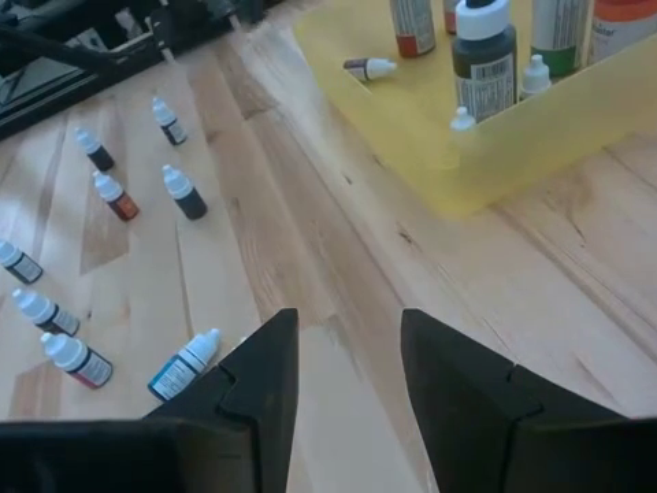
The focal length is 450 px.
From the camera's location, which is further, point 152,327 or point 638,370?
point 152,327

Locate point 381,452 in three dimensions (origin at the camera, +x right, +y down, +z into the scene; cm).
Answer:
(2.3, 9.2, 19.8)

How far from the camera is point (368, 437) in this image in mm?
203

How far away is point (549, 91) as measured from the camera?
225mm

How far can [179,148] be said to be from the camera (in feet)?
1.46

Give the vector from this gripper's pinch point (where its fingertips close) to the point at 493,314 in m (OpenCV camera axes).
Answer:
(0.077, 0.015, 0.118)

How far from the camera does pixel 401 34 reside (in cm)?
41.1

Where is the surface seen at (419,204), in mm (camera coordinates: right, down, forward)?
(59, -27, 293)

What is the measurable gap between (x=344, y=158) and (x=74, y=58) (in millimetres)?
499

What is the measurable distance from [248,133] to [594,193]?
0.29m

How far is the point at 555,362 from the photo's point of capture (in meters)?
0.20

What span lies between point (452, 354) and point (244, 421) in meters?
0.04

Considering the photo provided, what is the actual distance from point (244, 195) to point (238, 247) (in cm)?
5.8

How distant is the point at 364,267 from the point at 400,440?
0.10m

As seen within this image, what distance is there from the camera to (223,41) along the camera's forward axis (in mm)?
621

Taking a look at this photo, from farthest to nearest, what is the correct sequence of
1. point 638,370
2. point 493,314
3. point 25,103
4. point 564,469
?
point 25,103 > point 493,314 > point 638,370 > point 564,469

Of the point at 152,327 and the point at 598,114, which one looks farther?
the point at 152,327

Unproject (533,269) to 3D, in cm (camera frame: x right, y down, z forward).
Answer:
(10.7, 1.2, 23.7)

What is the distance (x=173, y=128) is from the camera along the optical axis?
440mm

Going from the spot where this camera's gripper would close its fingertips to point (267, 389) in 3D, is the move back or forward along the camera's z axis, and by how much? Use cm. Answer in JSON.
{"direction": "back", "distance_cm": 4.3}

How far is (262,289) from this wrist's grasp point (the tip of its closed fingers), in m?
0.18

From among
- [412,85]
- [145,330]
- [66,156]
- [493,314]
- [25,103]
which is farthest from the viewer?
[25,103]

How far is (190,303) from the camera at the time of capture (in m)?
0.29

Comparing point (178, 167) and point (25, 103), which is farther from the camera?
point (25, 103)

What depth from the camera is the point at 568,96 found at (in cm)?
23.3

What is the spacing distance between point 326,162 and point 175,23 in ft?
1.42

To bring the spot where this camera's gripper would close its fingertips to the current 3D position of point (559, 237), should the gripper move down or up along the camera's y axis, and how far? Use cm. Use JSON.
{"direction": "up", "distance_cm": 2.4}
